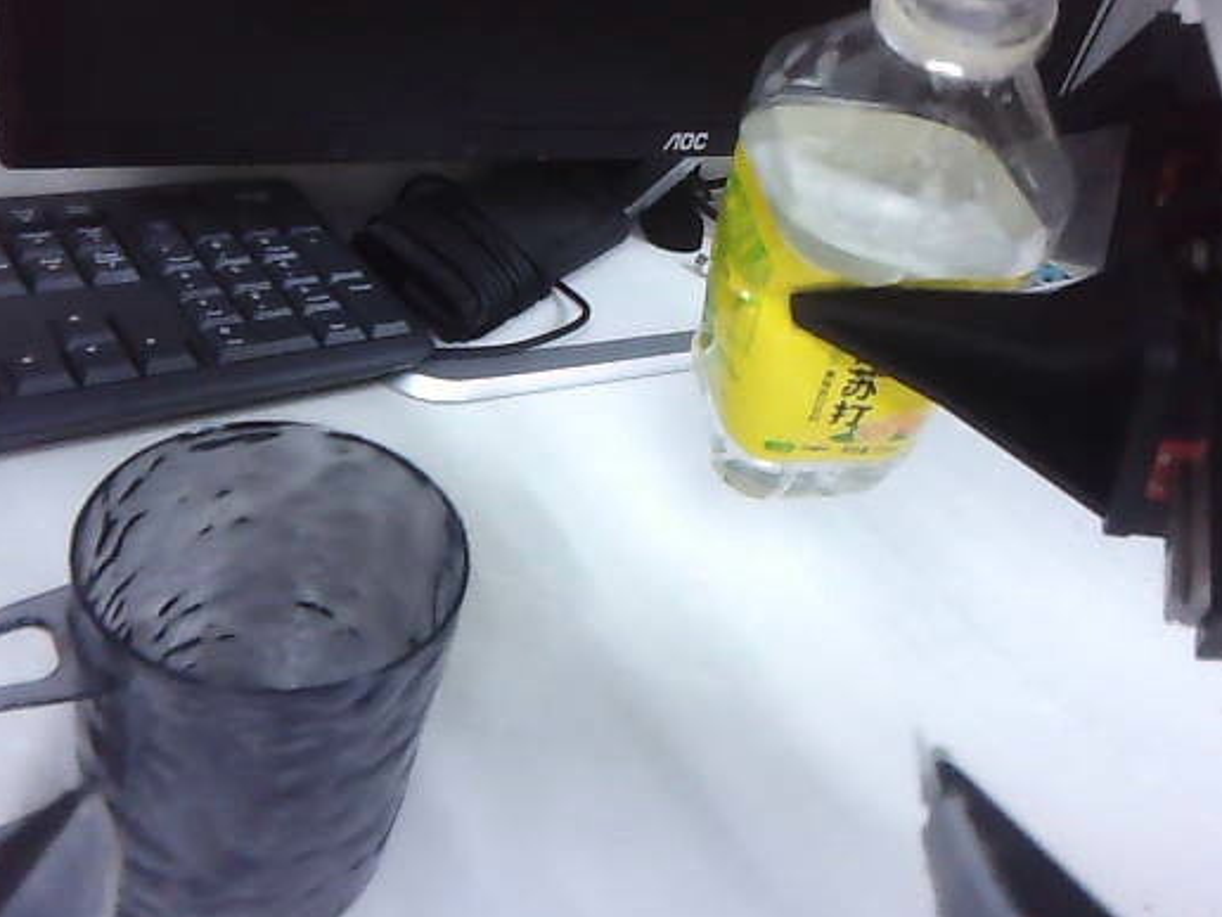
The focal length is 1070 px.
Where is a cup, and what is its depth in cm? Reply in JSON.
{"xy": [254, 614], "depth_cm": 22.7}
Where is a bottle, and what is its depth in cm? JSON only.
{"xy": [896, 162], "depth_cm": 21.6}
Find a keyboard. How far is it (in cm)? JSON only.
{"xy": [3, 323], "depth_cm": 35.5}
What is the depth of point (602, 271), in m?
0.545
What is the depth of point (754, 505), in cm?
42.3
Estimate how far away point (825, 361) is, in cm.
25.6
